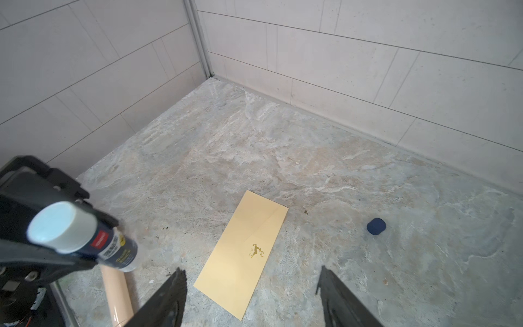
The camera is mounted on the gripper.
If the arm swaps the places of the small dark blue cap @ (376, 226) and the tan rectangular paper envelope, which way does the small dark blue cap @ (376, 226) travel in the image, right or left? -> left
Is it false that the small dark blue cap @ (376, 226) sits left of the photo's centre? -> yes
